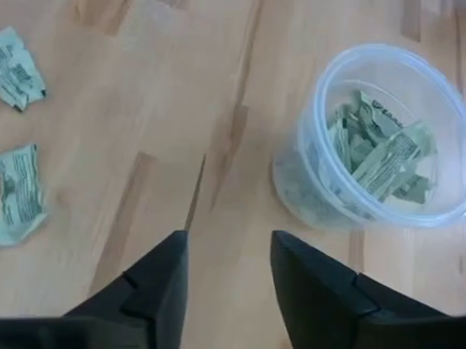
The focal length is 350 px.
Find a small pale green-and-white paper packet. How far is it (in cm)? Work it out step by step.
Pixel: (21, 213)
Opposite edges: (14, 149), (20, 241)
Size in pixels = √((20 - 14)² + (241 - 149)²) = 92 px
Actual size ≈ 5.4 cm
Depth = focal length × actual size / size in pixels = 350 × 5.4 / 92 = 20.5 cm
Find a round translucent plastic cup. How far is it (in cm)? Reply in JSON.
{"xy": [381, 69], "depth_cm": 20.5}
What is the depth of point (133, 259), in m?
0.209
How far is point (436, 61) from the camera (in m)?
0.335
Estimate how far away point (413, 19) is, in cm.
34.5
